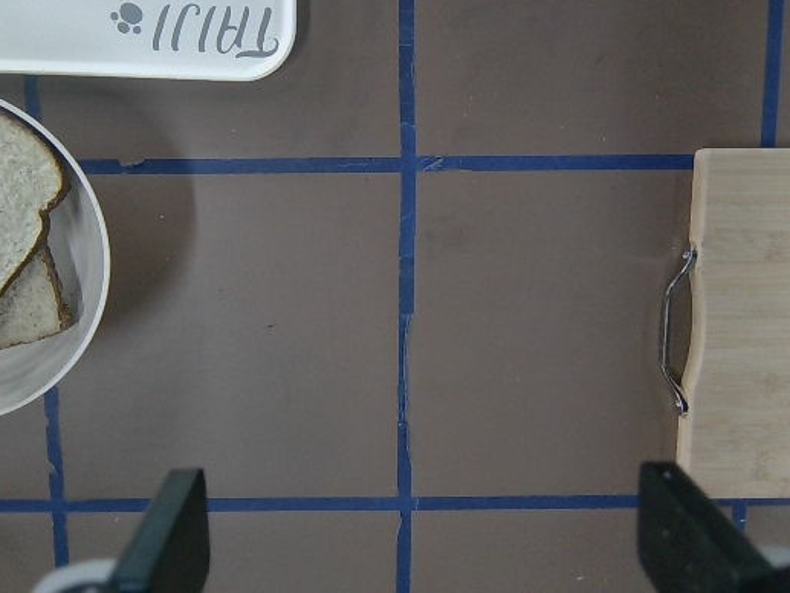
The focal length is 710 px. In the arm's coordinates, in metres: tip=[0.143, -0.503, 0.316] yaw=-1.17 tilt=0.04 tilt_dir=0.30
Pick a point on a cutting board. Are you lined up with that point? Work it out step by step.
Cutting board: pixel (777, 317)
Where the gripper would land: (383, 278)
Gap right in the image ≈ 0.258 m
Gap up in the image ≈ -0.030 m
Image right, in the arm's axes = (cos(yaw), sin(yaw)) = (cos(-1.17), sin(-1.17)) = (0.390, -0.921)
Image up, in the arm's axes = (-sin(yaw), cos(yaw)) = (0.921, 0.390)
Move = gap right × image right + gap up × image up = 0.258 × (0.390, -0.921) + (-0.030) × (0.921, 0.390) = (0.073, -0.249) m
New position = tip + move = (0.143, -0.503) + (0.073, -0.249) = (0.216, -0.752) m
Distance to move = √(0.073² + (-0.249)²) = 0.259 m
Lined up (within 0.02 m)? 0.259 ≥ 0.02, so no
